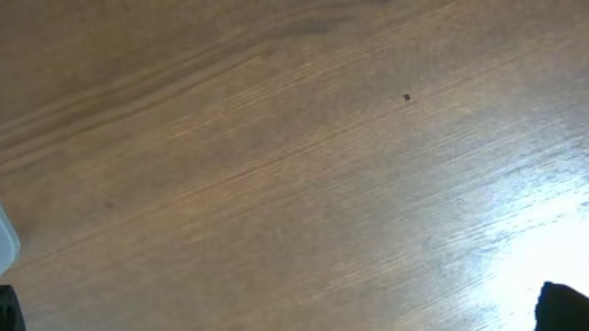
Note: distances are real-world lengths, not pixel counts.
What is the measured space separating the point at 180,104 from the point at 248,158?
6.3 centimetres

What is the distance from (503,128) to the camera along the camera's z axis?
381 mm

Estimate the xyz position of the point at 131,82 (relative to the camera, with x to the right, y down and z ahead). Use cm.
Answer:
(-11.9, -6.0, 36.3)

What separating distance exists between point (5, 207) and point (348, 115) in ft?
0.864

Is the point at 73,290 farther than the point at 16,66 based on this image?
Yes

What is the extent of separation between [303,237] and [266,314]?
0.065 meters

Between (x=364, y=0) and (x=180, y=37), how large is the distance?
0.135m

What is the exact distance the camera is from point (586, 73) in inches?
14.87

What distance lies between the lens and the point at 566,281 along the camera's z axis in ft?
1.310

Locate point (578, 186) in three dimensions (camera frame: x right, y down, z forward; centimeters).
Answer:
(20.9, 1.5, 38.9)

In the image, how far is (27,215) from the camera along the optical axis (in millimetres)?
373

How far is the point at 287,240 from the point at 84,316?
0.538 ft

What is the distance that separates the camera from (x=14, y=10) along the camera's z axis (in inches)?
13.85

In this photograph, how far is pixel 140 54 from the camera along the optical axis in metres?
0.361

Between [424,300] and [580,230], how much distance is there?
0.416 feet

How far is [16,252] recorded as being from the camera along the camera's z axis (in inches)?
14.74

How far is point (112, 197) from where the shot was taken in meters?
0.375

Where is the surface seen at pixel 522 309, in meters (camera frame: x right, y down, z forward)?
(0.170, 0.108, 0.401)

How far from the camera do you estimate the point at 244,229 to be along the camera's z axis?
0.383 m
